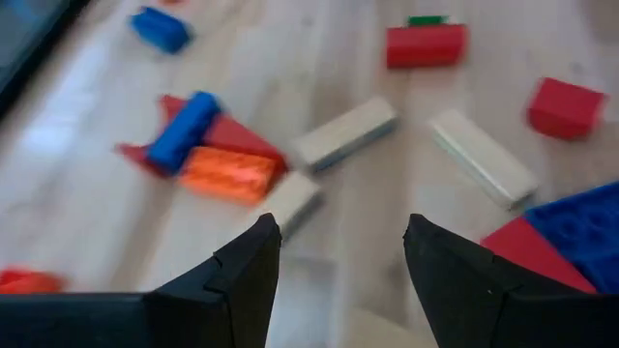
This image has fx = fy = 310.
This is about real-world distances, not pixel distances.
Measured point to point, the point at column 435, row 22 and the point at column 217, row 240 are 242mm apart.
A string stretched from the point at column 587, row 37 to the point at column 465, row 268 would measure 291mm.
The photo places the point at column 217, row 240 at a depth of 221mm.
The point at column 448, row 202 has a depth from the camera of 206mm.
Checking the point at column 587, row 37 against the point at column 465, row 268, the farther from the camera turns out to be the point at column 587, row 37.
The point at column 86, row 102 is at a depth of 317mm.
